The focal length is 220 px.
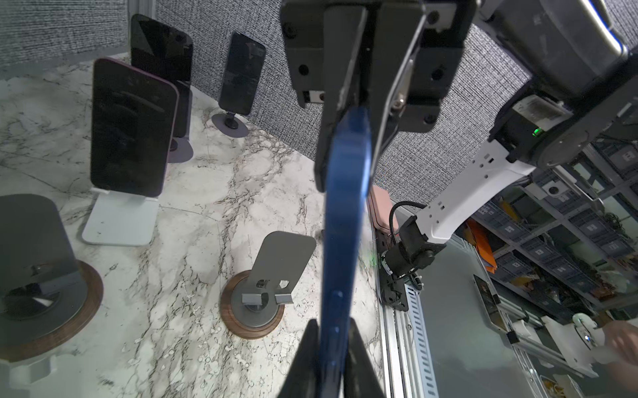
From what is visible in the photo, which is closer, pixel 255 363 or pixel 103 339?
pixel 103 339

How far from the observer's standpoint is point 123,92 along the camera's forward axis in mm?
240

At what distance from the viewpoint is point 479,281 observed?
76.5 cm

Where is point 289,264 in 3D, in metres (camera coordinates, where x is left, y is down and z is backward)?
(0.049, 0.071, -0.280)

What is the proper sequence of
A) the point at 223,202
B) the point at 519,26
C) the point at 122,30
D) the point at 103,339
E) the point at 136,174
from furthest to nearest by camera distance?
the point at 122,30, the point at 223,202, the point at 136,174, the point at 103,339, the point at 519,26

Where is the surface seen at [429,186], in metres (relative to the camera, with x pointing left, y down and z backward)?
(-0.355, -0.057, -0.786)

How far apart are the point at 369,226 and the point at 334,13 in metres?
0.55

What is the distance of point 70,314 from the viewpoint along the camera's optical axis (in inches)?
8.75

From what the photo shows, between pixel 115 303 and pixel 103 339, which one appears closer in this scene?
pixel 103 339

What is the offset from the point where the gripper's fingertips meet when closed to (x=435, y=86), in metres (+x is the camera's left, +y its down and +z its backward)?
(-0.065, -0.118, -0.041)

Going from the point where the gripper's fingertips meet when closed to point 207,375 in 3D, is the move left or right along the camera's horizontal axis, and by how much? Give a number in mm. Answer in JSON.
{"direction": "left", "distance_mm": 140}

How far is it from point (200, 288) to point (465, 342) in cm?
60.1

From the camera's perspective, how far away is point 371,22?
10.6 cm

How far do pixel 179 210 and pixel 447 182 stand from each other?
30.57 inches

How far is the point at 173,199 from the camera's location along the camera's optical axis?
1.190ft

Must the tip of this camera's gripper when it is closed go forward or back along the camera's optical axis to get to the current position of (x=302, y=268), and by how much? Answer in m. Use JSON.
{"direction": "forward", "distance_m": 0.200}

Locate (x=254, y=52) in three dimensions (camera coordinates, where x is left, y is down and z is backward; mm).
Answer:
(152, -290, -455)

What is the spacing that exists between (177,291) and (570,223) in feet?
10.41

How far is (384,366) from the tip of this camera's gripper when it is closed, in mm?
376

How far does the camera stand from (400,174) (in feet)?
2.51

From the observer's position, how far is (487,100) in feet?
2.00

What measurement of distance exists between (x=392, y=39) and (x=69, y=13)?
66.1 cm

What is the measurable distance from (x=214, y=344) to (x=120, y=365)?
0.286ft

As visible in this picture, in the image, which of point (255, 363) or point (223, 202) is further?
point (223, 202)

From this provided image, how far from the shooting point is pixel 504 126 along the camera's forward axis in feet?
1.09

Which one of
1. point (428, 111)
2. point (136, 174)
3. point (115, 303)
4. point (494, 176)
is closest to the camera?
point (428, 111)

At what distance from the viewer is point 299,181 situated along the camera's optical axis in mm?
574
